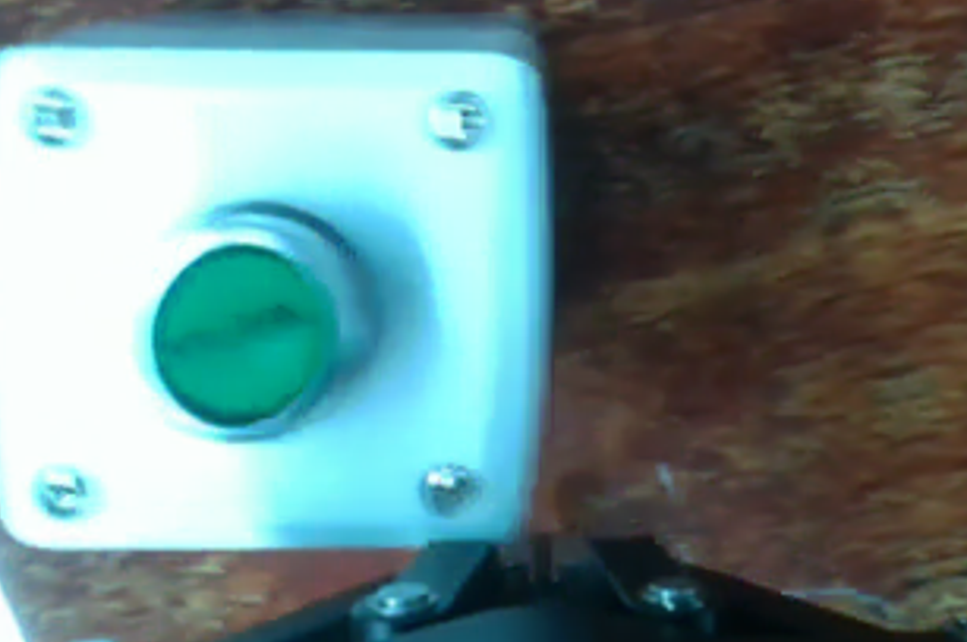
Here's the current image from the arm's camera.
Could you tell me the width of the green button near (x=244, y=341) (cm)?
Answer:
Around 2.3 cm
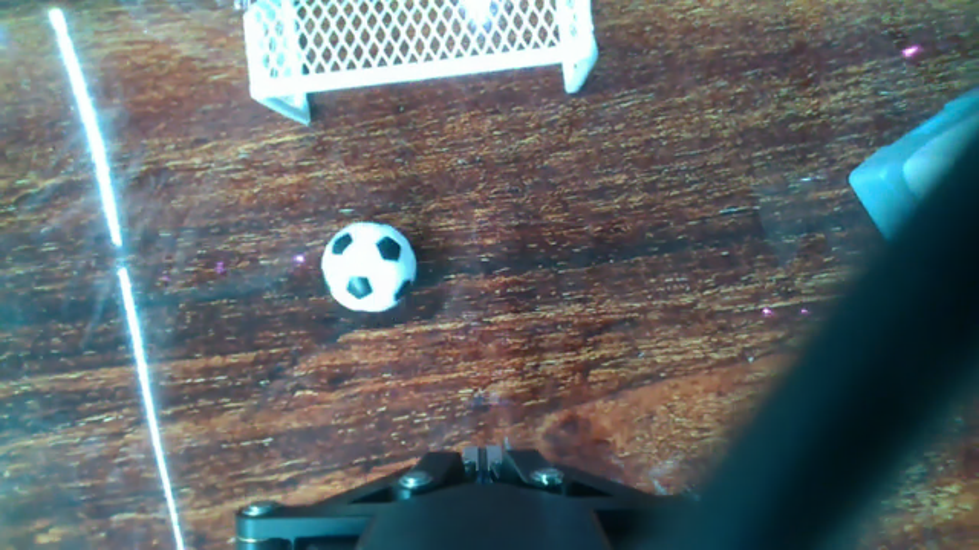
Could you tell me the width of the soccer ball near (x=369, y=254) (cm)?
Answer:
Around 3.5 cm
